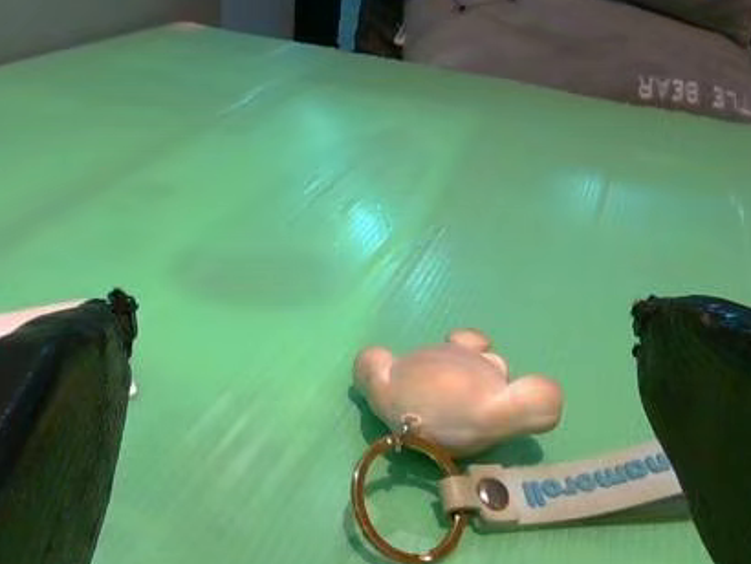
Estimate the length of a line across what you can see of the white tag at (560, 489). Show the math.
Real size ~ 1.4 cm
Opposite edges: (557, 463), (564, 520)
Size in pixels = sqrt((564 - 557)**2 + (520 - 463)**2) = 57 px
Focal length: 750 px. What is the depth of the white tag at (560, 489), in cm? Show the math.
Depth = focal length * real size / size in pixels = 750 * 1.4 / 57 = 18.4 cm
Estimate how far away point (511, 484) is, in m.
0.18
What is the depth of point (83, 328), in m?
0.09
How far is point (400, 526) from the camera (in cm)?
17.9
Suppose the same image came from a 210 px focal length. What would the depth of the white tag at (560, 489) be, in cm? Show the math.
Depth = focal length * real size / size in pixels = 210 * 1.4 / 57 = 5.2 cm
